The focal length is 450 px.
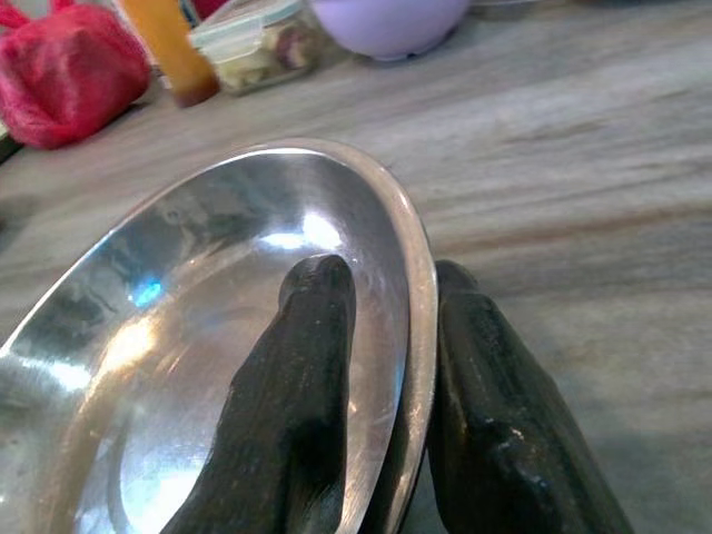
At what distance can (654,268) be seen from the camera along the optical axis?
12.9 centimetres

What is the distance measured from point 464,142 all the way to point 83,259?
0.558ft

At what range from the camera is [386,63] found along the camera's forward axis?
327 mm

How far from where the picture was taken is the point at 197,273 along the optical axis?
179mm

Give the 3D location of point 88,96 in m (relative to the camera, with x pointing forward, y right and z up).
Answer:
(0.454, -0.273, 0.167)

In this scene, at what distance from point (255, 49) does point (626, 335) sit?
347mm

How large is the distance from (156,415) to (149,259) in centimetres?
6.0

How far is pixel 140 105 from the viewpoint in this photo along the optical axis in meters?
0.489

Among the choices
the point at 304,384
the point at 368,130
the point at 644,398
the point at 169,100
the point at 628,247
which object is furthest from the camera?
the point at 169,100

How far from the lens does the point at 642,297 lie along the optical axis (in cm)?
12.4

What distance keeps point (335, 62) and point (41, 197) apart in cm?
27.2

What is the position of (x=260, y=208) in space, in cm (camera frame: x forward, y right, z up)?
(16.6, -3.6, 1.9)

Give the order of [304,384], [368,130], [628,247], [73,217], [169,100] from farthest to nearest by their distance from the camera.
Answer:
[169,100] → [73,217] → [368,130] → [628,247] → [304,384]

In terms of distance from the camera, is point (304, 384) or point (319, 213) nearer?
point (304, 384)

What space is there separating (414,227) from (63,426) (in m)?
0.146

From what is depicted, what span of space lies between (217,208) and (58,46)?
401mm

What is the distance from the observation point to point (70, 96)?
44.4 centimetres

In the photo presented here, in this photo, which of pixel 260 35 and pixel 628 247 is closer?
pixel 628 247

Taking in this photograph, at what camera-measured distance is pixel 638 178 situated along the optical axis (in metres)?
0.158

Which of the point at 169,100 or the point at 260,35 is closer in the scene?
the point at 260,35

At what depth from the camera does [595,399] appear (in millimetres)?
109

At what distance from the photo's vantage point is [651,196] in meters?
0.150

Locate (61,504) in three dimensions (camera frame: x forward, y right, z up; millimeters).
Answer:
(142, -94, -77)
